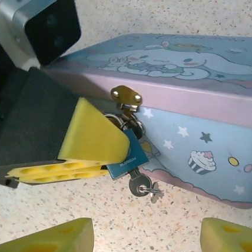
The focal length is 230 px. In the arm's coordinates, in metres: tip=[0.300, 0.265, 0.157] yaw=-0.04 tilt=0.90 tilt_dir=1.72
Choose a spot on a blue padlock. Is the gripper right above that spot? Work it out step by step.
Blue padlock: pixel (133, 154)
Where the gripper would land: (180, 238)
Error right in the image ≈ -0.014 m
Error up in the image ≈ 0.043 m
Image right, in the arm's axes = (cos(yaw), sin(yaw)) = (cos(-0.04), sin(-0.04)) = (0.999, -0.040)
Image up, in the arm's axes = (-sin(yaw), cos(yaw)) = (0.040, 0.999)
Move = error right × image right + error up × image up = -0.014 × (0.999, -0.040) + 0.043 × (0.040, 0.999) = (-0.012, 0.044) m
Target = tip + move = (0.300, 0.265) + (-0.012, 0.044) = (0.288, 0.309) m
Length of the move = √((-0.012)² + 0.044²) = 0.046 m
Lined up (within 0.02 m)? 0.046 ≥ 0.02, so no
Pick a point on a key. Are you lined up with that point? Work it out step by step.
Key: pixel (141, 186)
Where the gripper would land: (180, 238)
Error right in the image ≈ -0.011 m
Error up in the image ≈ 0.027 m
Image right, in the arm's axes = (cos(yaw), sin(yaw)) = (cos(-0.04), sin(-0.04)) = (0.999, -0.040)
Image up, in the arm's axes = (-sin(yaw), cos(yaw)) = (0.040, 0.999)
Move = error right × image right + error up × image up = -0.011 × (0.999, -0.040) + 0.027 × (0.040, 0.999) = (-0.010, 0.027) m
Target = tip + move = (0.300, 0.265) + (-0.010, 0.027) = (0.290, 0.292) m
Length of the move = √((-0.010)² + 0.027²) = 0.029 m
Lined up (within 0.02 m)? 0.029 ≥ 0.02, so no
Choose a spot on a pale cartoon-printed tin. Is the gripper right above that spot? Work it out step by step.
Pale cartoon-printed tin: pixel (219, 135)
Where the gripper would land: (180, 238)
Error right in the image ≈ 0.036 m
Error up in the image ≈ 0.047 m
Image right, in the arm's axes = (cos(yaw), sin(yaw)) = (cos(-0.04), sin(-0.04)) = (0.999, -0.040)
Image up, in the arm's axes = (-sin(yaw), cos(yaw)) = (0.040, 0.999)
Move = error right × image right + error up × image up = 0.036 × (0.999, -0.040) + 0.047 × (0.040, 0.999) = (0.038, 0.046) m
Target = tip + move = (0.300, 0.265) + (0.038, 0.046) = (0.338, 0.311) m
Length of the move = √(0.038² + 0.046²) = 0.060 m
Lined up (within 0.02 m)? 0.060 ≥ 0.02, so no
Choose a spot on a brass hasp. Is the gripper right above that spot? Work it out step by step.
Brass hasp: pixel (126, 96)
Where the gripper would land: (180, 238)
Error right in the image ≈ -0.015 m
Error up in the image ≈ 0.077 m
Image right, in the arm's axes = (cos(yaw), sin(yaw)) = (cos(-0.04), sin(-0.04)) = (0.999, -0.040)
Image up, in the arm's axes = (-sin(yaw), cos(yaw)) = (0.040, 0.999)
Move = error right × image right + error up × image up = -0.015 × (0.999, -0.040) + 0.077 × (0.040, 0.999) = (-0.012, 0.078) m
Target = tip + move = (0.300, 0.265) + (-0.012, 0.078) = (0.288, 0.343) m
Length of the move = √((-0.012)² + 0.078²) = 0.079 m
Lined up (within 0.02 m)? 0.079 ≥ 0.02, so no
